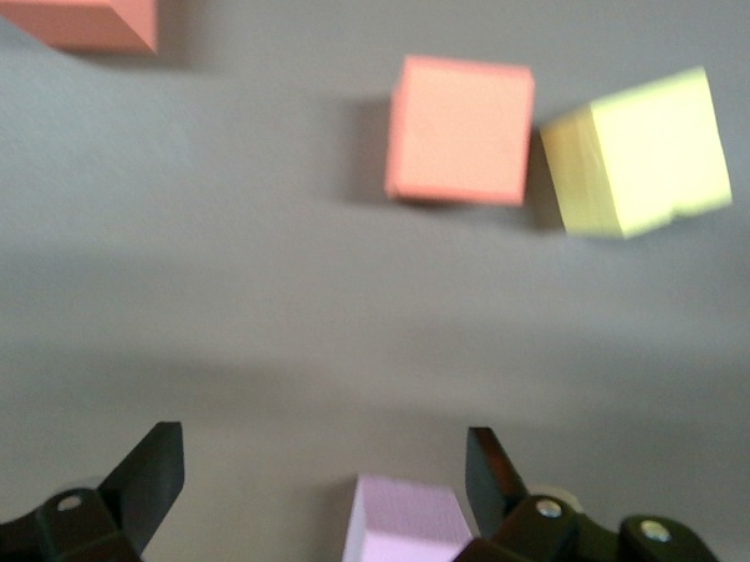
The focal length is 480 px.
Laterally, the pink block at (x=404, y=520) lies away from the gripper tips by 37 mm right.
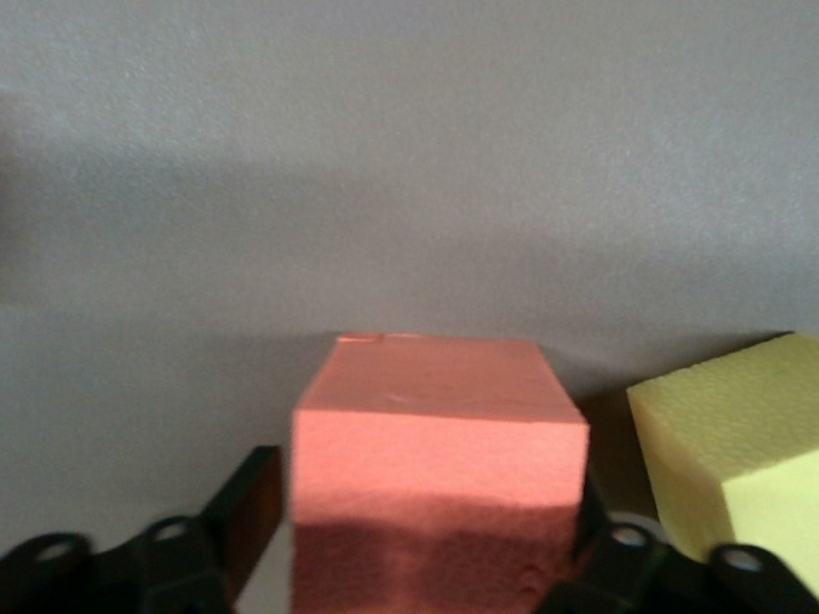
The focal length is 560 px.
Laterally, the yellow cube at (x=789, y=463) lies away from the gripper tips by 83 mm right.
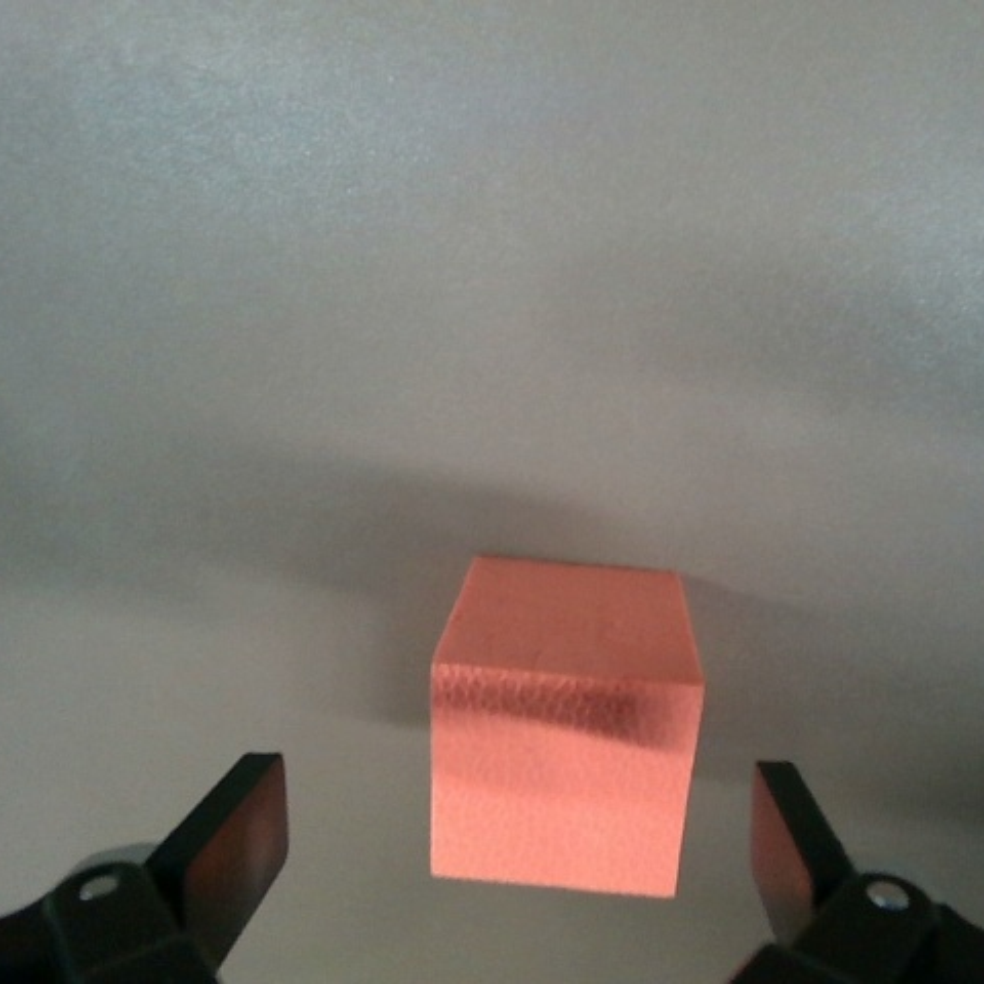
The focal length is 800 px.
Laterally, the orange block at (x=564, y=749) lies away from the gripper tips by 9 mm right.
